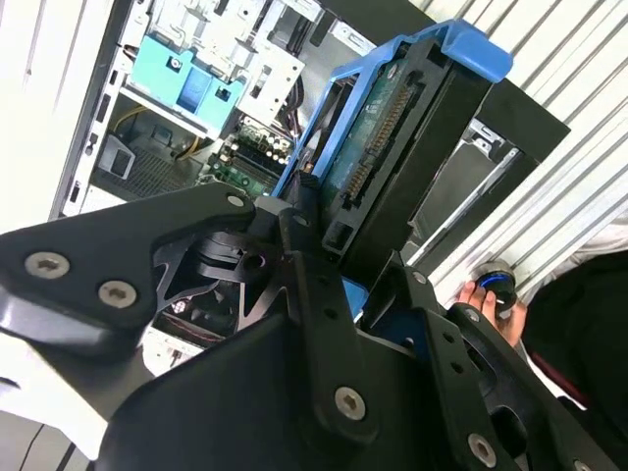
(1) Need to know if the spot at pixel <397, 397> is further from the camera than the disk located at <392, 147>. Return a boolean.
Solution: false
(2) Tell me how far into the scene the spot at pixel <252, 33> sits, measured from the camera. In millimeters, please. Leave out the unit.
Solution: 298
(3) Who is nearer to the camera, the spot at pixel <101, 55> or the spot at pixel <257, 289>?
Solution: spot at pixel <257, 289>
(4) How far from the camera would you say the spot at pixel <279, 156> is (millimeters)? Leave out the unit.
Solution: 496
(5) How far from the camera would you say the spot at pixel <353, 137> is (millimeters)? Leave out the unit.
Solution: 146
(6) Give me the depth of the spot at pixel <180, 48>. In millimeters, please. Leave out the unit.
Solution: 302
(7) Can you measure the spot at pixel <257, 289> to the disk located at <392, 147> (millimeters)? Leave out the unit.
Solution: 57
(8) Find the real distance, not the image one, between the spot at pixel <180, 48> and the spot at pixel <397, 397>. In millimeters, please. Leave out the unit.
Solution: 311
